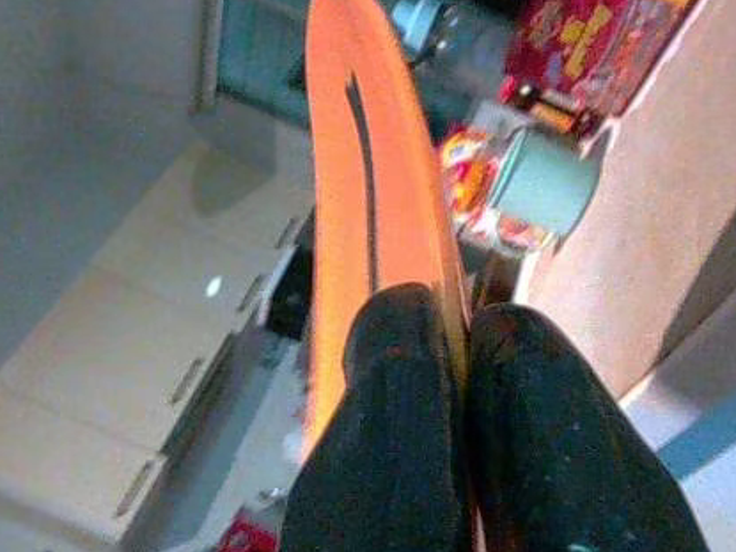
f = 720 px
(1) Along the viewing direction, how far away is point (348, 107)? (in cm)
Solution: 20.9 centimeters
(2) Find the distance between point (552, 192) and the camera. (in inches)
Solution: 23.2 inches
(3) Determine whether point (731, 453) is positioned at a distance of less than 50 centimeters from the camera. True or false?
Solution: true
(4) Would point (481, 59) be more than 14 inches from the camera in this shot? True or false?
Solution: true
